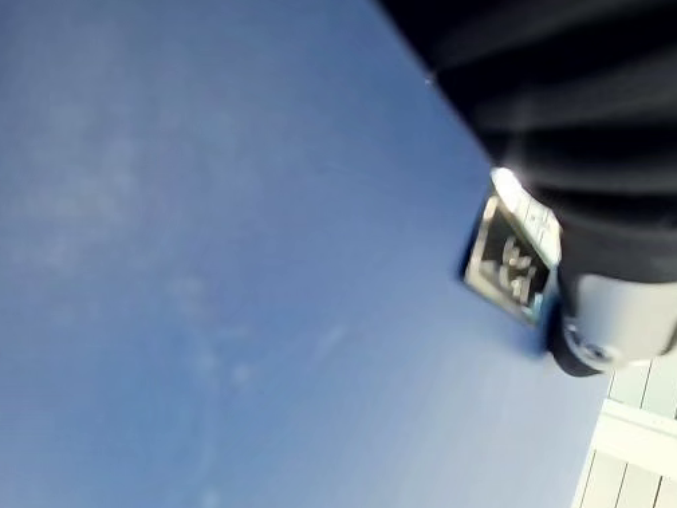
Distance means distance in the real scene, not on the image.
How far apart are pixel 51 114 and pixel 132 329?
44 millimetres

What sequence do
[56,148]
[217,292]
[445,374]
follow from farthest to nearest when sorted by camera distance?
[445,374], [217,292], [56,148]

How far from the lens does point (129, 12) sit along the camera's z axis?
0.079 metres

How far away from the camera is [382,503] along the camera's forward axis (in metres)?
0.161

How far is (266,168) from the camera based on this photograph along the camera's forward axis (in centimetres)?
10.2

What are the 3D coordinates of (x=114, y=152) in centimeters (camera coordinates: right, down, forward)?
(-4.4, -2.0, 8.0)

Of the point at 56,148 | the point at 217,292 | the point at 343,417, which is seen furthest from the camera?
the point at 343,417

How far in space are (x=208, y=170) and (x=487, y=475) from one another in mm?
222

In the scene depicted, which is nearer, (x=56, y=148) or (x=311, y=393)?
(x=56, y=148)

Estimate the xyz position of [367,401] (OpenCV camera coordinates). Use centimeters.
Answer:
(1.1, 5.5, 14.8)

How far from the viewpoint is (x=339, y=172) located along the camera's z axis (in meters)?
0.120

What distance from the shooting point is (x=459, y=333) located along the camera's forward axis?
181mm

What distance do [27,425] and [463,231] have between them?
151mm

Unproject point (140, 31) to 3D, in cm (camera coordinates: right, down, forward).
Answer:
(-3.8, -4.3, 8.0)

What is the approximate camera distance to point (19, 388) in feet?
0.243

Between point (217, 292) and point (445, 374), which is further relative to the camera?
point (445, 374)

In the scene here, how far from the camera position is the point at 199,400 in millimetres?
100

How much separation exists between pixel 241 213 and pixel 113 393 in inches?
1.98

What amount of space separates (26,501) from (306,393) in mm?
72

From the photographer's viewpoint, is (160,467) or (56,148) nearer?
(56,148)

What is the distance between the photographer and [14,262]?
0.072m

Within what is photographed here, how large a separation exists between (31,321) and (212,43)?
0.068 m

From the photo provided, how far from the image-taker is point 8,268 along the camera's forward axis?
7.2cm
